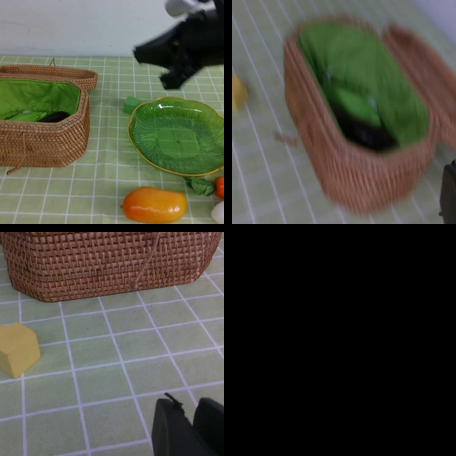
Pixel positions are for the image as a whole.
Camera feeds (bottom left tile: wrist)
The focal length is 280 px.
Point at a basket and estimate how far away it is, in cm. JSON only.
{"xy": [107, 263], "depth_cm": 31.1}
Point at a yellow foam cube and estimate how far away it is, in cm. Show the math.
Location: (11, 349)
Edge pixels: (0, 325), (27, 369)
Size in the image = sqrt((27 - 0)^2 + (369 - 325)^2) = 52 px
True size ≈ 4.8 cm
Depth = focal length * true size / size in the image = 280 * 4.8 / 52 = 25.8 cm
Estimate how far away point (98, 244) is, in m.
0.297
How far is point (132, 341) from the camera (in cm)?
28.8
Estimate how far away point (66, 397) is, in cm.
24.6
